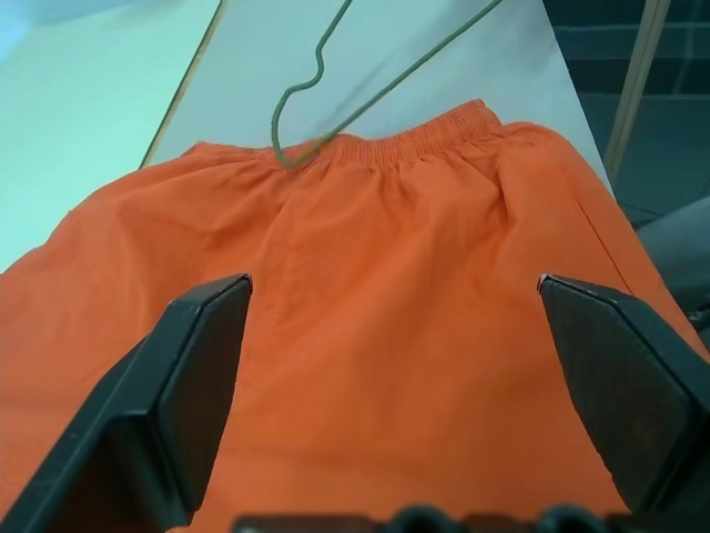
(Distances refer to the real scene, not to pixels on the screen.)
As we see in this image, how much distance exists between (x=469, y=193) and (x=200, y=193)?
20.0 centimetres

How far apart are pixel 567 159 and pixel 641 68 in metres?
0.628

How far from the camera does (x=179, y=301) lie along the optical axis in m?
0.079

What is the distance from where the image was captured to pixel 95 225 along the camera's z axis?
0.326 meters

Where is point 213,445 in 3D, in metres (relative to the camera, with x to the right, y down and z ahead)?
(-0.025, 0.032, 0.078)

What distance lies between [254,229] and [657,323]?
0.911ft

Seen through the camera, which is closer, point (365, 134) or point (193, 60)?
point (365, 134)

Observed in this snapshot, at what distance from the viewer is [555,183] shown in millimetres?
265

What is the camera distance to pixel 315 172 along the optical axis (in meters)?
0.333

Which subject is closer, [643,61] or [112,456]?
[112,456]

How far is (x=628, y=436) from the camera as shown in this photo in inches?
2.84

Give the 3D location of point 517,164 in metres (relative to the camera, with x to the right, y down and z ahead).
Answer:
(0.104, -0.065, 0.280)

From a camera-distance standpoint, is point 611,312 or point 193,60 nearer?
point 611,312

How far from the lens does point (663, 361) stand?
0.214 ft

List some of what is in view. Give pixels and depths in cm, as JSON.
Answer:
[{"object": "gathered waistband", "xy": [293, 151], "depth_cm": 36.0}]

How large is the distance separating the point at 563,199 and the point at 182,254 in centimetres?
25.6

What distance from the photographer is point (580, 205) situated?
255mm

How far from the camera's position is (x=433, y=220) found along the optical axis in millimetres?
281
